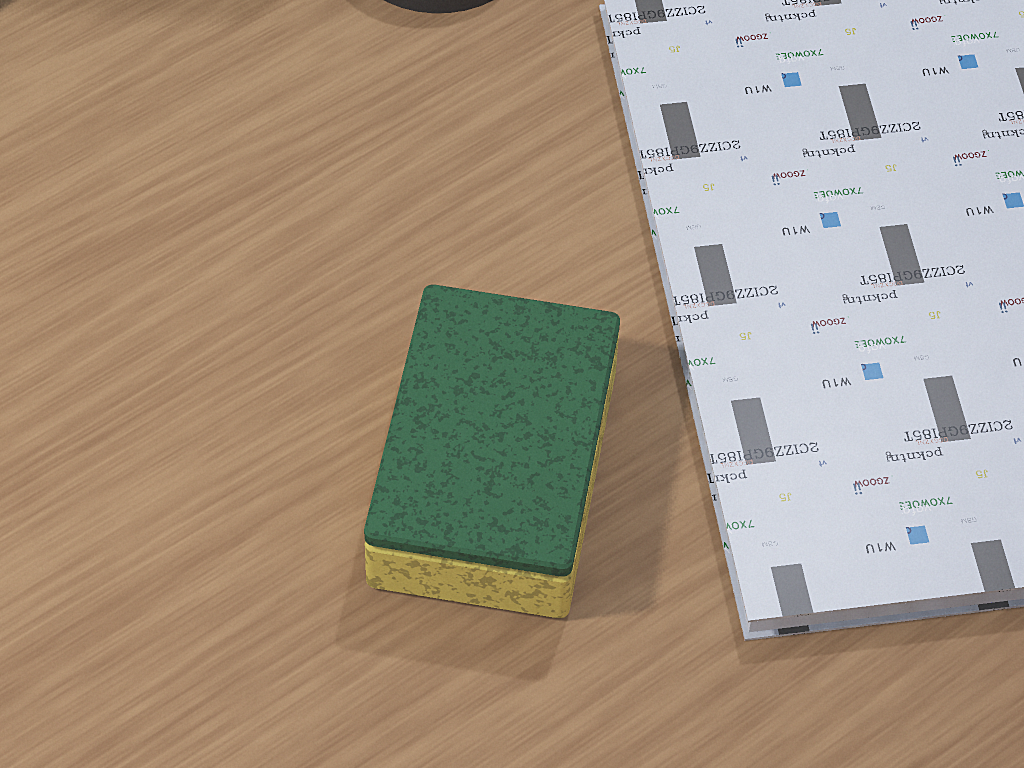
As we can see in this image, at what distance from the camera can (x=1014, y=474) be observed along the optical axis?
827 millimetres

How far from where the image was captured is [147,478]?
2.737 ft

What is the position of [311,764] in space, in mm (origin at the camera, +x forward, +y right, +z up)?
(781, -55, -104)

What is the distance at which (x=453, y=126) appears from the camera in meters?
0.915

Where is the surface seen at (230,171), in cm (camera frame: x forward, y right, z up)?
(90.3, -8.9, 6.7)

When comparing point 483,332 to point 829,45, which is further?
point 829,45

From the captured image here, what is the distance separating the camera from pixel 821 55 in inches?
36.26

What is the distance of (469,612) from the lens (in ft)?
2.657

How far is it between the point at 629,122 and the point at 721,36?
0.140 feet

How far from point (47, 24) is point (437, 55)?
12.9 centimetres

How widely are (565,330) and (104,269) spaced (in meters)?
0.150

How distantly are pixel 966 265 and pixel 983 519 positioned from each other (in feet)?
0.303

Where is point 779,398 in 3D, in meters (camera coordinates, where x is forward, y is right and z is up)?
(0.841, 0.079, -0.004)

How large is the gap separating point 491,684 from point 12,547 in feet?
0.474

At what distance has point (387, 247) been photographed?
0.886 m

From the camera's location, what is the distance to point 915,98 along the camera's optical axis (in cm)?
91.1

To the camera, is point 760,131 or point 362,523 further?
point 760,131

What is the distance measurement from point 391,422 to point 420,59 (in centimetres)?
16.7

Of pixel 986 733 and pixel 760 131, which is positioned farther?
pixel 760 131

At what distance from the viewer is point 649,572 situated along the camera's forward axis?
0.819 metres

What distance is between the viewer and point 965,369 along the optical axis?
84.9 centimetres
